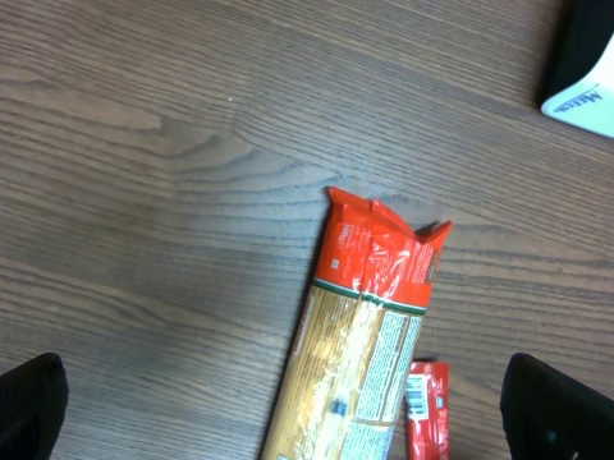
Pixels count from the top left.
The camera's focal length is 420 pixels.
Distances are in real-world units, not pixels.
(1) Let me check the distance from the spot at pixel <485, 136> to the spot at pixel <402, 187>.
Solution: 0.080m.
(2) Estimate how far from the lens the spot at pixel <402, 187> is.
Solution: 0.319m.
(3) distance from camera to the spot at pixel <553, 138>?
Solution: 0.345m.
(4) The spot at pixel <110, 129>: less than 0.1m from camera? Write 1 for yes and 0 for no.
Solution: 0
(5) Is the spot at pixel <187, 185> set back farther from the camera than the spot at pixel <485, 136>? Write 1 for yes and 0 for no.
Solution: 0
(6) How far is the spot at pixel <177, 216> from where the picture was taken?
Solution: 0.286m.
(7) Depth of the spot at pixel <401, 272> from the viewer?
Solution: 0.281m.
